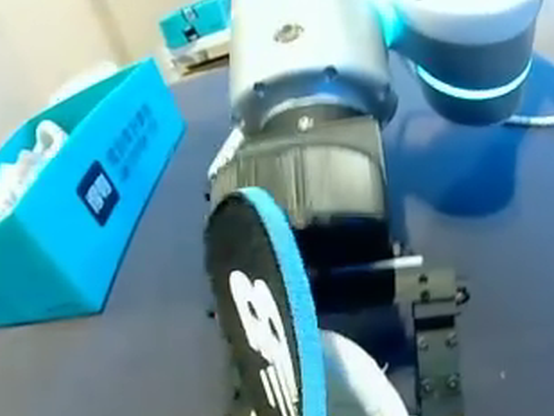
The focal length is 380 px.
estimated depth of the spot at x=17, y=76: 173.9 cm.
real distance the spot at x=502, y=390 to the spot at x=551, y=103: 41.9 cm.
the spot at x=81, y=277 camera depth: 32.5 cm.
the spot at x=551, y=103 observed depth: 40.9 cm.
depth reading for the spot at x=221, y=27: 155.5 cm.
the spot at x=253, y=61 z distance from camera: 18.8 cm.
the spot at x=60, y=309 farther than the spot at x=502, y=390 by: 15.8 cm.
